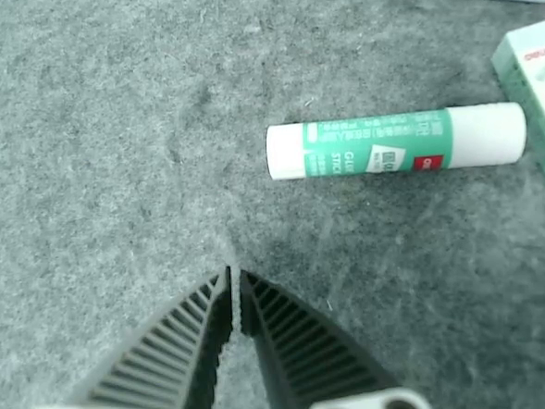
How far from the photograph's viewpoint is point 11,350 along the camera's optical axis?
0.545ft

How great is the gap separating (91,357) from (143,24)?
14.5cm

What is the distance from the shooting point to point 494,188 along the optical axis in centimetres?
14.4

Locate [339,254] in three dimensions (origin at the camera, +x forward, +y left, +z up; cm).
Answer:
(14.9, -2.4, -1.8)

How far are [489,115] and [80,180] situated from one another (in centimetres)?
15.8

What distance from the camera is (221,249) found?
0.520 ft

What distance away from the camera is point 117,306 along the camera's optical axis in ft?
0.530

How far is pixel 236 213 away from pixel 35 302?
0.298ft

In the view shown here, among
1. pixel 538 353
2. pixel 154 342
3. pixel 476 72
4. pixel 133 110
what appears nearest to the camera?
pixel 154 342

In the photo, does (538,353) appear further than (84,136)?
No

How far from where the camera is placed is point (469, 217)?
144mm

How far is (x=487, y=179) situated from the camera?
0.146 metres

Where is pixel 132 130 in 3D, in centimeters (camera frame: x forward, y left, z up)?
(17.9, 6.0, 3.2)

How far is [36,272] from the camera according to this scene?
17.2cm

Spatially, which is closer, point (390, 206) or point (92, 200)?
point (390, 206)

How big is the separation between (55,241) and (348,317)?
4.84 inches

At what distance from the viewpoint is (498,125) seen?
0.130 m

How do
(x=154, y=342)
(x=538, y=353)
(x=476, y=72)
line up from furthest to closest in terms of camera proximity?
(x=476, y=72) → (x=538, y=353) → (x=154, y=342)

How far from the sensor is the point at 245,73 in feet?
0.572

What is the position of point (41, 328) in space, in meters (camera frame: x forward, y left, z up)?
(0.166, 0.093, -0.050)

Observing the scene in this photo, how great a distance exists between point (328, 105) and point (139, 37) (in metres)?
0.094

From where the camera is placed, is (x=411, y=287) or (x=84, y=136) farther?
(x=84, y=136)

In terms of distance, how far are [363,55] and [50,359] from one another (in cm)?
17.1
